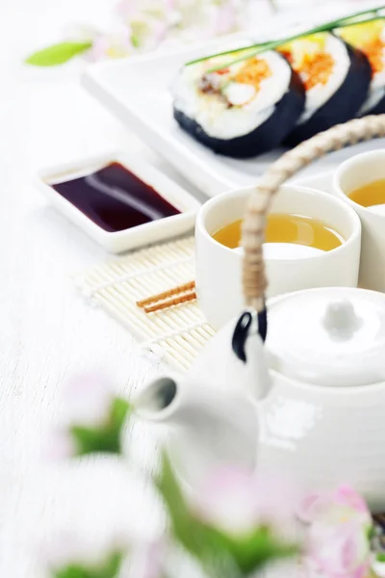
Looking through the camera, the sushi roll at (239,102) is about 69 centimetres away.
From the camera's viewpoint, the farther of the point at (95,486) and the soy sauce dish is the soy sauce dish.
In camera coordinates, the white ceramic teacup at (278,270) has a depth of 54 centimetres.
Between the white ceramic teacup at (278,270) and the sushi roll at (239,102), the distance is 18 centimetres.
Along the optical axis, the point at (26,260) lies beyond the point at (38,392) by 9 centimetres.
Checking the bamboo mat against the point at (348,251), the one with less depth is the point at (348,251).
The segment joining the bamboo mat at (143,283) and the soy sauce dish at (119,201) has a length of 6 centimetres.
